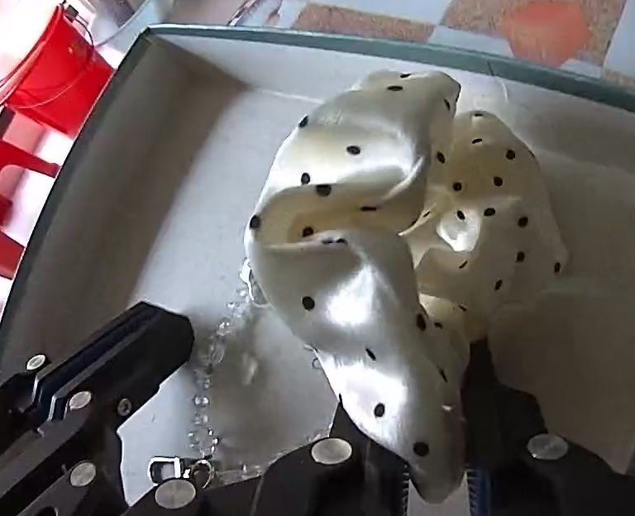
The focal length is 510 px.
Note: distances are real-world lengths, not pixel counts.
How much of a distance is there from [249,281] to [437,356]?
0.086 m

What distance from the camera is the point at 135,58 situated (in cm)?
18.5

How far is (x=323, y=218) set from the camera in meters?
0.094

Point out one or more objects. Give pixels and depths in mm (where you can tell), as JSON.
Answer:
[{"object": "bracelet", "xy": [212, 371]}, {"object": "cream polka-dot scrunchie", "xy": [392, 223], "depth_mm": 93}]

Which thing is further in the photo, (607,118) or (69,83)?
(69,83)

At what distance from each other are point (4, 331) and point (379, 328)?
0.550ft

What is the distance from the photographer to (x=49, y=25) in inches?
43.29

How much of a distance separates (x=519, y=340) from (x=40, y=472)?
122 mm

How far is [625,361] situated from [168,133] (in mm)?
186

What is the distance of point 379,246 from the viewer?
3.33 inches

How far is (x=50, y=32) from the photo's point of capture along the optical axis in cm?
109.8

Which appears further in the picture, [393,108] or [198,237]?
[198,237]

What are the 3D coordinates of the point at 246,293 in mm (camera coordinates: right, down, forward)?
(-22, 11, 159)

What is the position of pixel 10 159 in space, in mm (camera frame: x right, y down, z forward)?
(-878, -249, 1219)

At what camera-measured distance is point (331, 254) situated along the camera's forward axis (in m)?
0.087

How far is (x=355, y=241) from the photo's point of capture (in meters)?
0.085

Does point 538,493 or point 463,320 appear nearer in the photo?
point 538,493

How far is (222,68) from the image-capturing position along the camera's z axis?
0.612 feet
